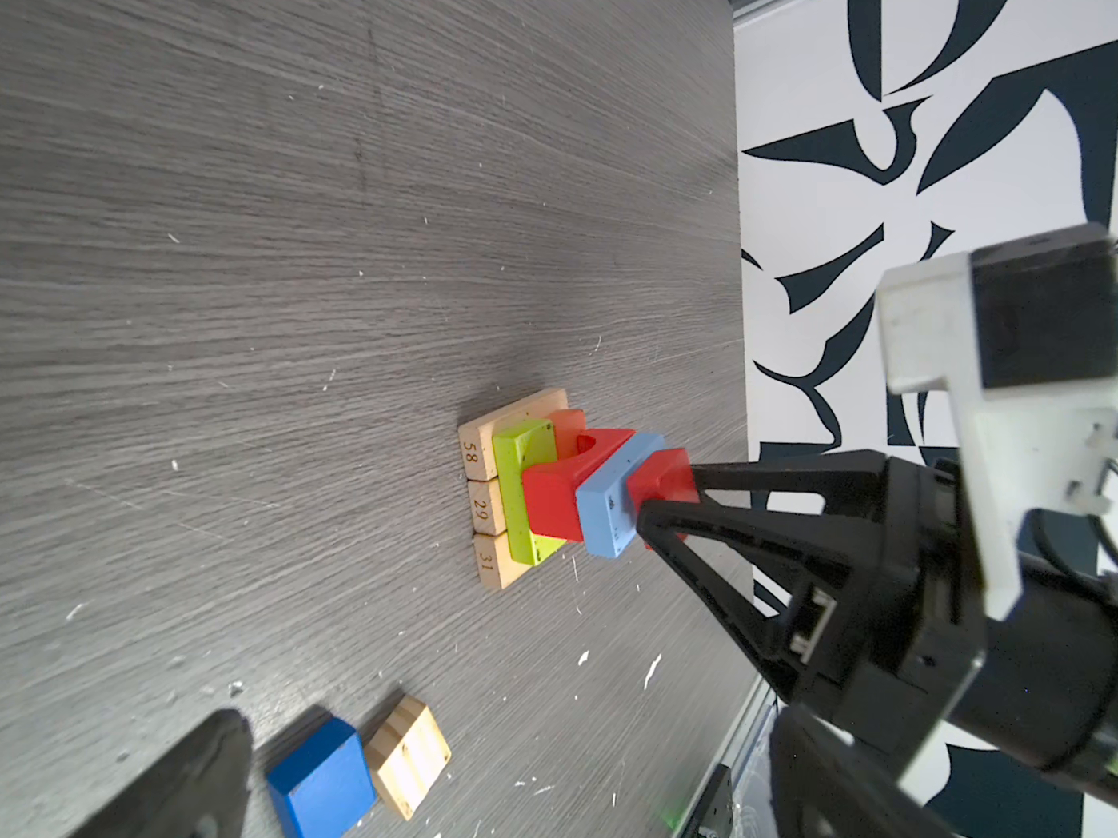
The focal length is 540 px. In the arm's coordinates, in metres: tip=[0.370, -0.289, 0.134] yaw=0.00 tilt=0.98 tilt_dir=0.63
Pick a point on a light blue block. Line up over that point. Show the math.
Light blue block: at (608, 524)
Where the gripper would land: (211, 622)
Gap right in the picture ~ 0.118 m
Gap up in the picture ~ 0.023 m
Picture right, in the arm's axes = (cos(yaw), sin(yaw)) = (cos(0.00), sin(0.00)) = (1.000, 0.000)
Picture up, in the arm's axes = (-sin(yaw), cos(yaw)) = (0.000, 1.000)
Move = gap right * picture right + gap up * picture up = 0.118 * (1.000, 0.000) + 0.023 * (0.000, 1.000) = (0.118, 0.023) m
Goal = tip + move = (0.370, -0.289) + (0.118, 0.023) = (0.488, -0.266) m
Distance to move = sqrt(0.118**2 + 0.023**2) = 0.120 m
Lined up to begin with (within 0.02 m)? 0.120 >= 0.02, so no
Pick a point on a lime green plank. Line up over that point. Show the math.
Lime green plank: at (523, 444)
Where the gripper would land: (211, 622)
Gap right in the picture ~ 0.122 m
Gap up in the picture ~ 0.054 m
Picture right, in the arm's axes = (cos(yaw), sin(yaw)) = (cos(0.00), sin(0.00)) = (1.000, 0.000)
Picture up, in the arm's axes = (-sin(yaw), cos(yaw)) = (0.000, 1.000)
Move = gap right * picture right + gap up * picture up = 0.122 * (1.000, 0.000) + 0.054 * (0.000, 1.000) = (0.122, 0.054) m
Goal = tip + move = (0.370, -0.289) + (0.122, 0.054) = (0.492, -0.235) m
Distance to move = sqrt(0.122**2 + 0.054**2) = 0.133 m
Lined up to begin with (within 0.02 m)? 0.133 >= 0.02, so no
